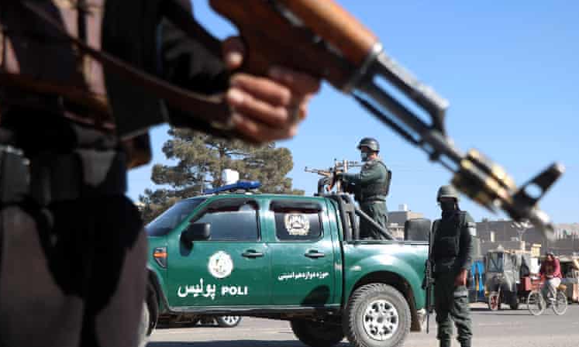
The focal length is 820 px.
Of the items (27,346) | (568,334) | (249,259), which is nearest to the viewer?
(27,346)

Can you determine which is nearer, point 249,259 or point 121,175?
point 121,175

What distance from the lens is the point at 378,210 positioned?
1081 cm

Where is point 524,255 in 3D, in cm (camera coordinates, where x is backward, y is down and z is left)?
(-3238, 321, -922)

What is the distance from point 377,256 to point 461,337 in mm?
1625

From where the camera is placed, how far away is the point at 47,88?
1648 mm

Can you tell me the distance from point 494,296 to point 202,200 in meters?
21.3

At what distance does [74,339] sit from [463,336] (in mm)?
7631

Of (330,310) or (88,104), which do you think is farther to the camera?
(330,310)

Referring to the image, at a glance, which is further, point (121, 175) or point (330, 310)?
point (330, 310)

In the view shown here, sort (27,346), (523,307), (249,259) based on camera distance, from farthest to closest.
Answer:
(523,307), (249,259), (27,346)

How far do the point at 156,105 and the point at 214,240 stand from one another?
7.77m

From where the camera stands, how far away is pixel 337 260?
32.1ft

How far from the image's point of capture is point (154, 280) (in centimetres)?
899

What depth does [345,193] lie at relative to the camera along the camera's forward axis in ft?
35.5

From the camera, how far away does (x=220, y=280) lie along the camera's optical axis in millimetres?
9219

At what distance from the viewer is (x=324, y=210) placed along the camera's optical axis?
398 inches

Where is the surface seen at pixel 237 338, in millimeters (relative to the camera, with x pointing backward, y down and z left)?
(-13196, 2645, 830)

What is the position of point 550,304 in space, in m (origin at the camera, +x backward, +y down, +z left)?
(-23.79, 3.77, -7.54)

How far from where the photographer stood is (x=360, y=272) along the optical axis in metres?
9.77

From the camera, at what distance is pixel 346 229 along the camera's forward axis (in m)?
10.0

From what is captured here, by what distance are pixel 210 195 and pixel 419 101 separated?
8.22m

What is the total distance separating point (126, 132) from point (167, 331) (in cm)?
1479
